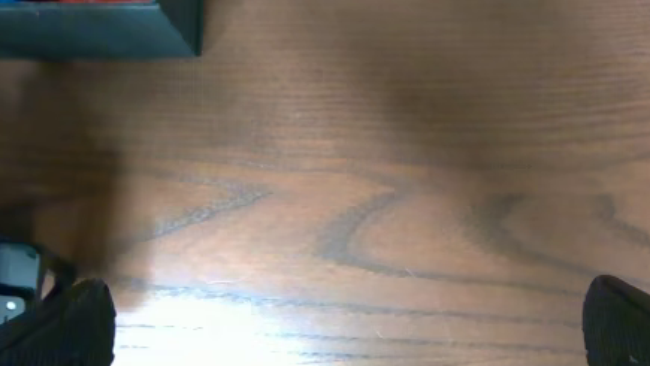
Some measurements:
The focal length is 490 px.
As a diptych made by cutting this image in two, which panel shows the part of the box @ <148, 29>, right or left? Answer: left
If a hand at the photo's centre retreats from the box @ <148, 29>, does it go left or right? Answer: right
